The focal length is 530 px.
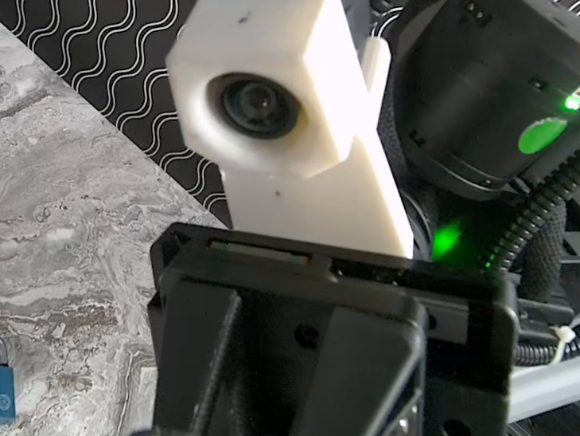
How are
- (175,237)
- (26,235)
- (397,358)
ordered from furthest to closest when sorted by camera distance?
(26,235) → (175,237) → (397,358)

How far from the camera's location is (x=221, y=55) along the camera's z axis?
100 millimetres

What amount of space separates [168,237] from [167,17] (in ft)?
1.70

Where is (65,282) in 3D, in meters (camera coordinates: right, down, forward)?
(-0.206, 0.055, 0.463)

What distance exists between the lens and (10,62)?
56.5cm

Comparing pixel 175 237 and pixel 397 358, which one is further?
pixel 175 237

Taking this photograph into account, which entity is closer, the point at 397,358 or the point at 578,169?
the point at 397,358

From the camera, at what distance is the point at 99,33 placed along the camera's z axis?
639 millimetres

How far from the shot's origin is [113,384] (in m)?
0.45

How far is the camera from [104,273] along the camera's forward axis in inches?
19.76

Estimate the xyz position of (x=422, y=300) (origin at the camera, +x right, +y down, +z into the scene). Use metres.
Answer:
(0.030, 0.018, 0.147)

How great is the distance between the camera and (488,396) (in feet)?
0.51

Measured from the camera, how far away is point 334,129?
109mm

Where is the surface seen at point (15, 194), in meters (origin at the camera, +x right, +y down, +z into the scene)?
(-0.265, -0.021, 0.471)

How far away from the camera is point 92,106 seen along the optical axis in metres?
0.69

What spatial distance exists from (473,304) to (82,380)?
36.6 centimetres

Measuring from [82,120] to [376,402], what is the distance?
566mm

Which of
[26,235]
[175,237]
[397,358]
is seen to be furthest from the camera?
[26,235]

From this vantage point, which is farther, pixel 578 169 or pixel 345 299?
pixel 578 169

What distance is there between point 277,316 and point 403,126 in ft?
0.28

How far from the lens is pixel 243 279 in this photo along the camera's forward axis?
148 millimetres

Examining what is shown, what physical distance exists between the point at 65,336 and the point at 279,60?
405mm

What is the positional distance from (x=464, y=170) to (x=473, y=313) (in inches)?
2.41
